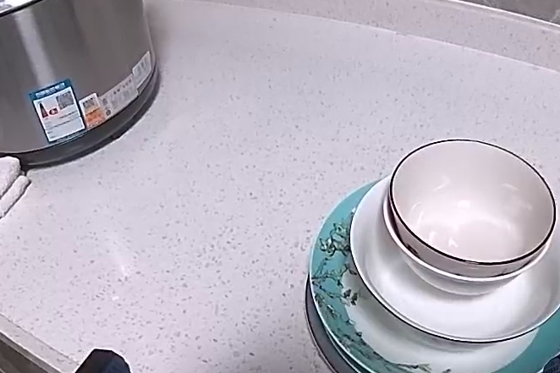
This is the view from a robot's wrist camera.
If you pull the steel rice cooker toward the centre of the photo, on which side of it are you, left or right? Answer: right
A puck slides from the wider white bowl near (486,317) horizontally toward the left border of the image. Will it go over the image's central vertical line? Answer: yes
